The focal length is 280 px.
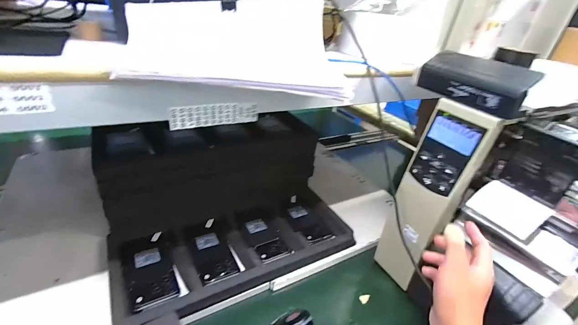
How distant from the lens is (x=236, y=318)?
0.490 m

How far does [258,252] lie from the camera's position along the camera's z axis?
0.566m

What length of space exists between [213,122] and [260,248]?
0.993 ft

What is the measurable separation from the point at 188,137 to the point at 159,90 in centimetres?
36.6

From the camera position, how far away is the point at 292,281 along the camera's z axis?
565 mm

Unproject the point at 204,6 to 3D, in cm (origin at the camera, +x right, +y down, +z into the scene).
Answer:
(-12.5, -23.1, 41.5)

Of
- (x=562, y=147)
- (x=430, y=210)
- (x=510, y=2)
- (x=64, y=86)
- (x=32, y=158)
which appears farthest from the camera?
(x=32, y=158)

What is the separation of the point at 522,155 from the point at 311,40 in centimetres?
37.5

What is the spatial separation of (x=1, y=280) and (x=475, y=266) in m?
0.784

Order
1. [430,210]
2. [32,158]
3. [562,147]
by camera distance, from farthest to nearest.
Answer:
[32,158], [430,210], [562,147]

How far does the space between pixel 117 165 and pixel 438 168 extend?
22.70 inches

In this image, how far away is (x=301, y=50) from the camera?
0.469 meters

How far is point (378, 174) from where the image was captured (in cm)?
141.1

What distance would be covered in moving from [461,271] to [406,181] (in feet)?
0.634

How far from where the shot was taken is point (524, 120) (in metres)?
0.419

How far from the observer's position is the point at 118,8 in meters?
0.403

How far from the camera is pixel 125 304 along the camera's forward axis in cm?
45.0

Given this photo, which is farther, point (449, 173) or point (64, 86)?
point (449, 173)

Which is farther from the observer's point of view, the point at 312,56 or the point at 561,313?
the point at 561,313

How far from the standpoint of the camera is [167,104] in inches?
13.55

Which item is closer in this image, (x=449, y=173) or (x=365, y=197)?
(x=449, y=173)

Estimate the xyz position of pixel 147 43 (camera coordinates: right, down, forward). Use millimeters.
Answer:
(-206, -173, 410)

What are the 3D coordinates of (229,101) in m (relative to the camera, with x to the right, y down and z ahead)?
(-0.081, -0.083, 0.385)
